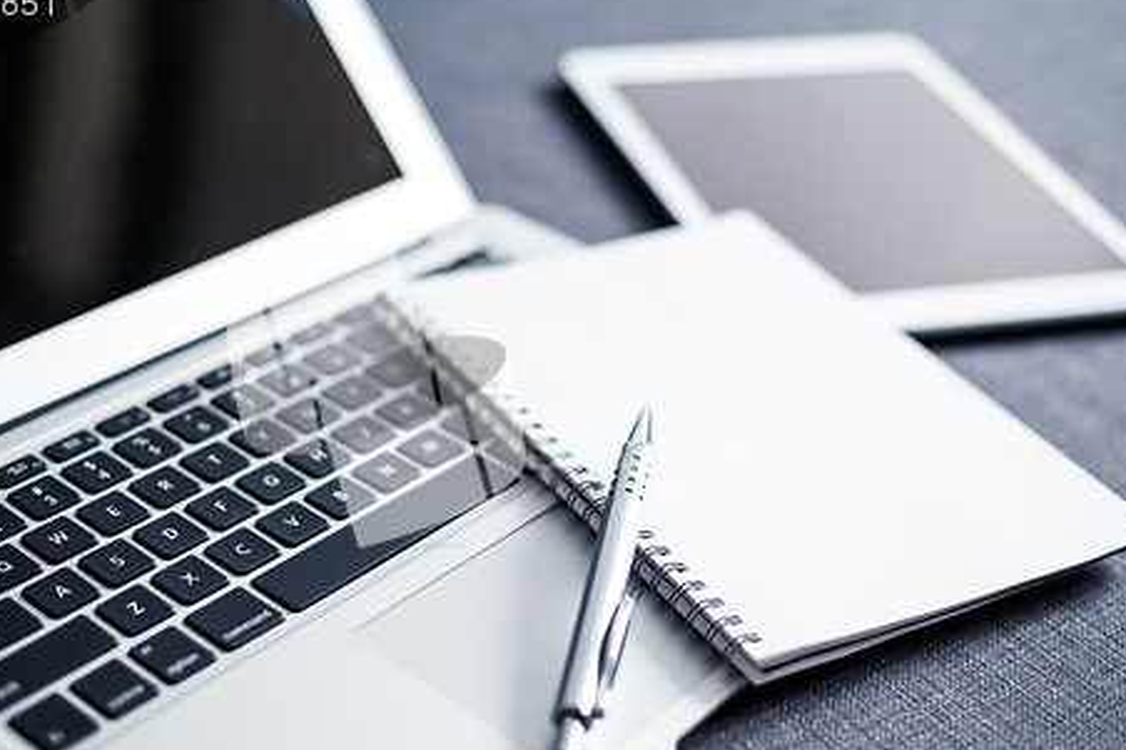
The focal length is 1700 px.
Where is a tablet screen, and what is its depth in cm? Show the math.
Pixel: (868, 178)
Edges: (624, 93), (1122, 267)
Apparent size = sqrt((1122 - 624)**2 + (267 - 93)**2) = 528 px
Real size ~ 23.6 cm
Distance = focal length * real size / apparent size = 1700 * 23.6 / 528 = 76.0 cm
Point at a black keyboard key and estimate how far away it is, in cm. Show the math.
Pixel: (382, 534)
Edges: (270, 596), (501, 467)
Apparent size = sqrt((501 - 270)**2 + (596 - 467)**2) = 265 px
Real size ~ 8.4 cm
Distance = focal length * real size / apparent size = 1700 * 8.4 / 265 = 53.9 cm
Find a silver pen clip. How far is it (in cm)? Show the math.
Pixel: (614, 651)
Edges: (596, 716), (629, 591)
Apparent size = sqrt((629 - 596)**2 + (716 - 591)**2) = 129 px
Real size ~ 3.8 cm
Distance = focal length * real size / apparent size = 1700 * 3.8 / 129 = 50.1 cm
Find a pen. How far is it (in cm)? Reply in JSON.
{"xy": [604, 599], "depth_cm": 49.9}
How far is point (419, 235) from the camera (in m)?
0.66
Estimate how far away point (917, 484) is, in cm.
55.9
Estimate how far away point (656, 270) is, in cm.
65.5
